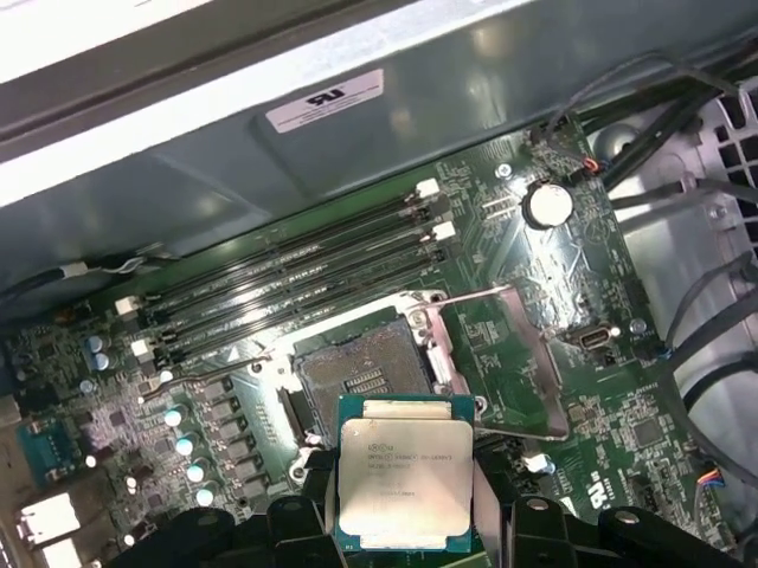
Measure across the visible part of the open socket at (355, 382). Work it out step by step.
Actual span ~ 5.7 cm
Endpoints: (313, 401), (419, 354)
Span in the image = sqrt((419 - 313)**2 + (401 - 354)**2) = 116 px
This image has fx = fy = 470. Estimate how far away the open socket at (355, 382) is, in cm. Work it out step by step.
Distance = focal length * actual span / span in the image = 470 * 5.7 / 116 = 23.1 cm
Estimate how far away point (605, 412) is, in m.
0.234
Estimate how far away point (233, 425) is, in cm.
22.8
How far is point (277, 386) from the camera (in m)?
0.232
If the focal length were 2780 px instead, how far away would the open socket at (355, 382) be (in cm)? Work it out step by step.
Distance = focal length * actual span / span in the image = 2780 * 5.7 / 116 = 136.6 cm
